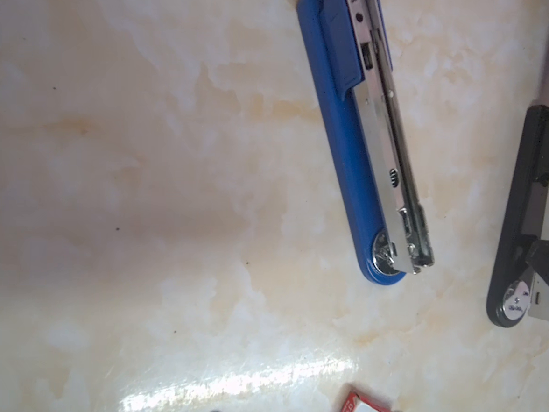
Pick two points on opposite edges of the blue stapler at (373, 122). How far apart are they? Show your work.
Physical size: about 3.8 cm
Opposite edges: (327, 133), (400, 117)
Apparent size = sqrt((400 - 327)^2 + (133 - 117)^2) = 75 px
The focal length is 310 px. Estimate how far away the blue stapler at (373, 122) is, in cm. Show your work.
Depth = focal length * physical size / apparent size = 310 * 3.8 / 75 = 15.7 cm
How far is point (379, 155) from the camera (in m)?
0.160
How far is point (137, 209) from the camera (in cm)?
14.4
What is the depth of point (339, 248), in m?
0.185
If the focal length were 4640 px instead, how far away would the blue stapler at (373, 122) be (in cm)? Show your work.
Depth = focal length * physical size / apparent size = 4640 * 3.8 / 75 = 235.1 cm
